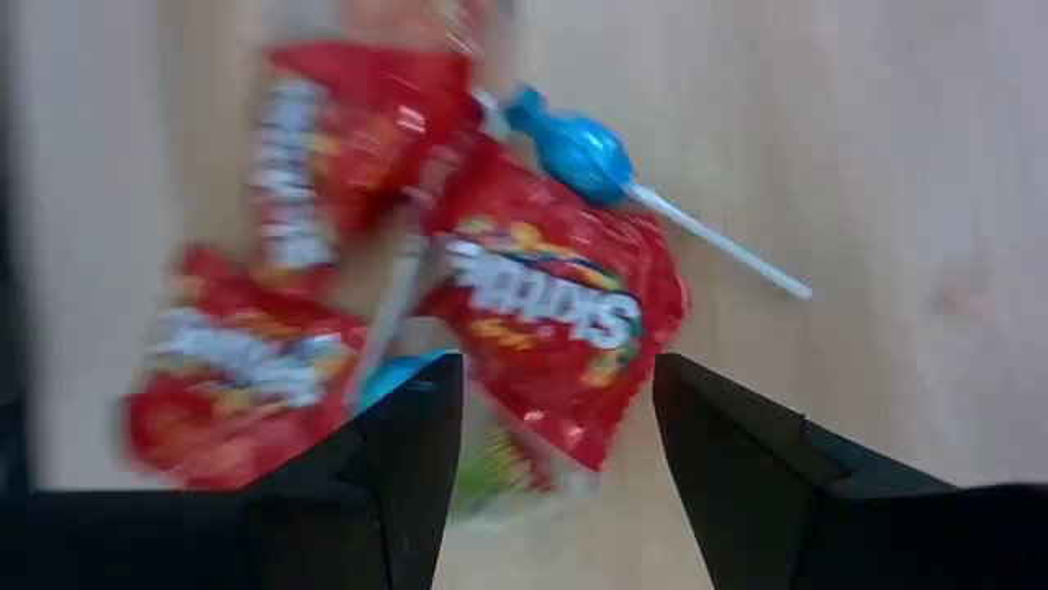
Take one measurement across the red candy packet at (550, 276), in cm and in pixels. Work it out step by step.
Actual size: about 5.4 cm
Edge pixels: (487, 390), (590, 208)
Apparent size = sqrt((590 - 487)^2 + (390 - 208)^2) = 209 px
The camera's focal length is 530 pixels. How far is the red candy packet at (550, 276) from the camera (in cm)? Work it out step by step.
Depth = focal length * actual size / apparent size = 530 * 5.4 / 209 = 13.7 cm
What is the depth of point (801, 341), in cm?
13.8
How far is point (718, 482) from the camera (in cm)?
8.2
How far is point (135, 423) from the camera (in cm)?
16.7
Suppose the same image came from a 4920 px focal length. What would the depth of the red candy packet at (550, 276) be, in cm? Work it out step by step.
Depth = focal length * actual size / apparent size = 4920 * 5.4 / 209 = 127.1 cm
